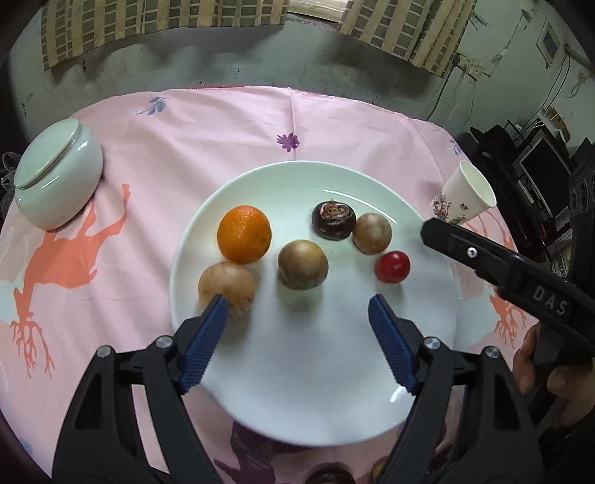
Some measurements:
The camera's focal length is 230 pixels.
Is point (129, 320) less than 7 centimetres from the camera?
no

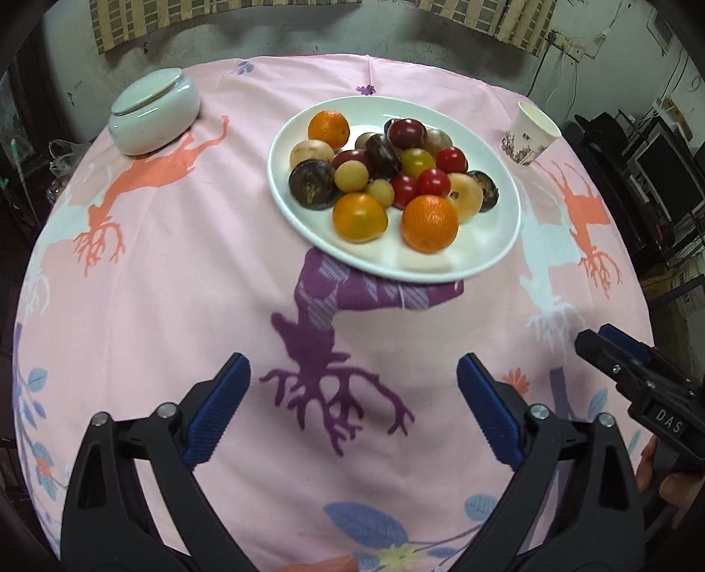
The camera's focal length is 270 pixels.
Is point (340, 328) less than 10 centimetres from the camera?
no

